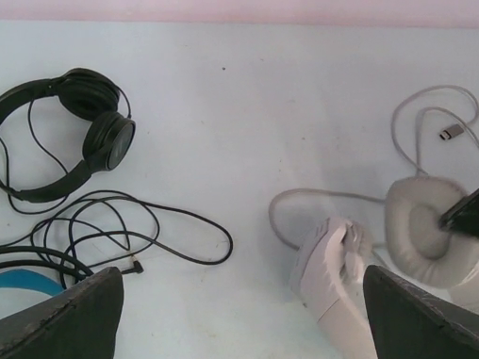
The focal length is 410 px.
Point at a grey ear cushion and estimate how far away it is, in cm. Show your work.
Location: (434, 254)
Opposite edges: (410, 178), (450, 287)
Span in pixels = sqrt((450 - 410)^2 + (287 - 178)^2) = 116 px
True span: about 11.3 cm
Depth = focal length * true span / span in pixels = 410 * 11.3 / 116 = 39.9 cm
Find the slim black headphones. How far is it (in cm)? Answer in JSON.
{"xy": [87, 93], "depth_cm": 47.2}
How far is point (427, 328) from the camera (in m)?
0.10
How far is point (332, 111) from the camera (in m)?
0.62
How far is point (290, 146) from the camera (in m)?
0.57
